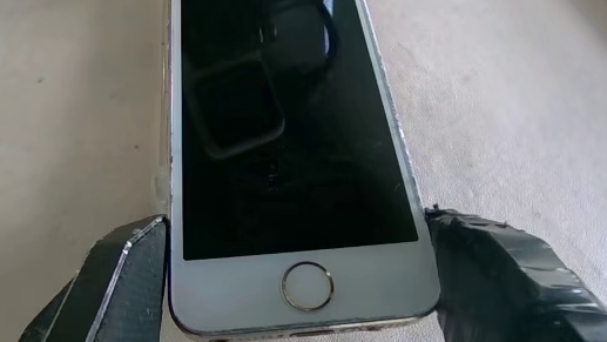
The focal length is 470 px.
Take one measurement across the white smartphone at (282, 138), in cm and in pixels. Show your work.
Actual span ≈ 5.4 cm
Edges: (171, 146), (398, 131)
Span in pixels = √((398 - 171)² + (146 - 131)²) = 227 px
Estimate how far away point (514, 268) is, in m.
0.070
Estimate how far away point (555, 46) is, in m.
0.159
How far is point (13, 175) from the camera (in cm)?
11.9
